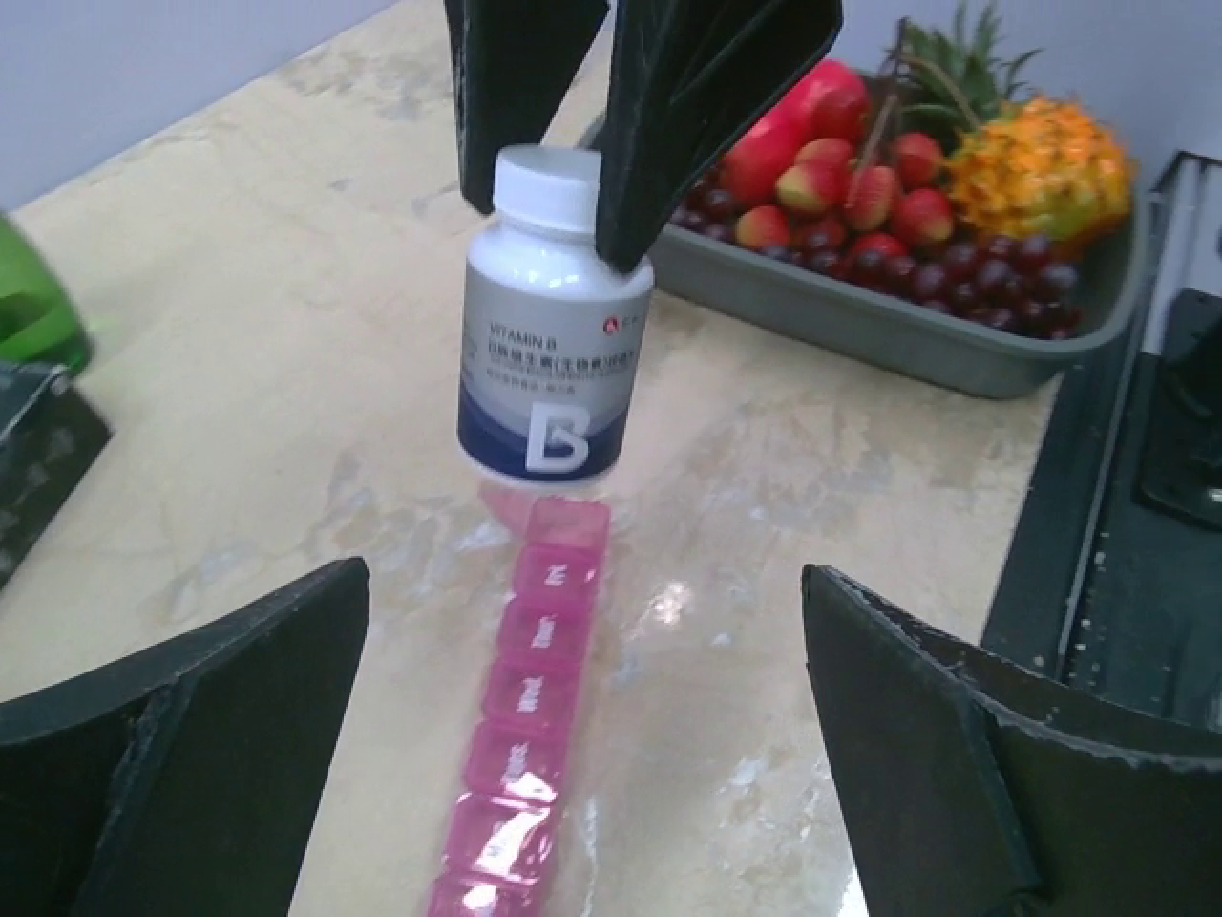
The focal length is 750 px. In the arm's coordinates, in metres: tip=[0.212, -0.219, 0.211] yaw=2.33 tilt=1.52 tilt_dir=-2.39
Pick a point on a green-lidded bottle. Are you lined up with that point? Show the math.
Green-lidded bottle: pixel (41, 323)
Where the gripper would land, going straight down: (607, 829)
Gap right in the image ≈ -0.319 m
Gap up in the image ≈ 0.252 m
Image right, in the arm's axes = (cos(yaw), sin(yaw)) = (cos(2.33), sin(2.33)) = (-0.688, 0.725)
Image up, in the arm's axes = (-sin(yaw), cos(yaw)) = (-0.725, -0.688)
Move = gap right * image right + gap up * image up = -0.319 * (-0.688, 0.725) + 0.252 * (-0.725, -0.688) = (0.037, -0.405) m
Goal = tip + move = (0.212, -0.219) + (0.037, -0.405) = (0.249, -0.624) m
Distance to move = sqrt(0.037^2 + (-0.405)^2) = 0.407 m
Lined up (within 0.02 m)? 0.407 >= 0.02, so no
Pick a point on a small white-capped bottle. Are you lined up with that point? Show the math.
Small white-capped bottle: pixel (554, 319)
Where the gripper would land, going straight down: (607, 829)
Gap right in the image ≈ -0.008 m
Gap up in the image ≈ 0.068 m
Image right, in the arm's axes = (cos(yaw), sin(yaw)) = (cos(2.33), sin(2.33)) = (-0.688, 0.725)
Image up, in the arm's axes = (-sin(yaw), cos(yaw)) = (-0.725, -0.688)
Move = gap right * image right + gap up * image up = -0.008 * (-0.688, 0.725) + 0.068 * (-0.725, -0.688) = (-0.044, -0.053) m
Goal = tip + move = (0.212, -0.219) + (-0.044, -0.053) = (0.168, -0.272) m
Distance to move = sqrt((-0.044)^2 + (-0.053)^2) = 0.069 m
Lined up (within 0.02 m)? 0.069 >= 0.02, so no
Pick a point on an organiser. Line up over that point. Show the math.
Organiser: pixel (499, 849)
Where the gripper would land, going straight down: (607, 829)
Gap right in the image ≈ -0.040 m
Gap up in the image ≈ -0.012 m
Image right, in the arm's axes = (cos(yaw), sin(yaw)) = (cos(2.33), sin(2.33)) = (-0.688, 0.725)
Image up, in the arm's axes = (-sin(yaw), cos(yaw)) = (-0.725, -0.688)
Move = gap right * image right + gap up * image up = -0.040 * (-0.688, 0.725) + (-0.012) * (-0.725, -0.688) = (0.036, -0.021) m
Goal = tip + move = (0.212, -0.219) + (0.036, -0.021) = (0.248, -0.240) m
Distance to move = sqrt(0.036^2 + (-0.021)^2) = 0.042 m
Lined up before moving (within 0.02 m)? 0.042 >= 0.02, so no
